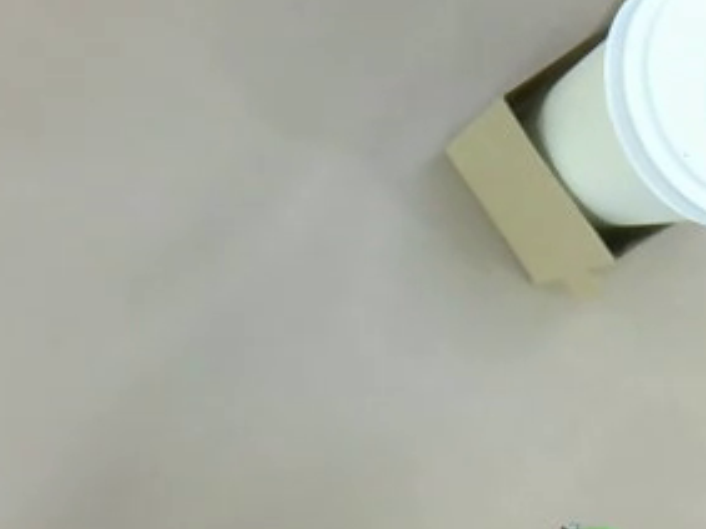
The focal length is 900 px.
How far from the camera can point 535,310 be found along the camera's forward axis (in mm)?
446

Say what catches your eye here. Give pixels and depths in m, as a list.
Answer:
- carrier (547, 200): 0.376 m

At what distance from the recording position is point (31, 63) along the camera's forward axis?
1.363 ft

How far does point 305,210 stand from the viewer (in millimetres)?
431

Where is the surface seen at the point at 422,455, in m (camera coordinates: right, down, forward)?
(0.034, 0.092, 0.431)

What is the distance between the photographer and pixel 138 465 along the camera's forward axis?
1.342 feet

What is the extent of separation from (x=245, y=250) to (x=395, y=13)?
0.142m

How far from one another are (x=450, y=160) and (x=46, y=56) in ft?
0.672

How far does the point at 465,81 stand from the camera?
17.70 inches

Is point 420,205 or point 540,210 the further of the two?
point 420,205

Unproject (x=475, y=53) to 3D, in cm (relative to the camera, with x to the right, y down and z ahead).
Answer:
(6.3, -10.8, 45.2)

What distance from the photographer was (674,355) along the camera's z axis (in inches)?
17.98

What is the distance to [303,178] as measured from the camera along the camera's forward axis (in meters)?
0.432

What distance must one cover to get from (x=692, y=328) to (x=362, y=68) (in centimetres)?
21.9

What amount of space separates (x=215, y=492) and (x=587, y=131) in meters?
0.238

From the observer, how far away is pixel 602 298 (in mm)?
453

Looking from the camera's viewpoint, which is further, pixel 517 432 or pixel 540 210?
pixel 517 432
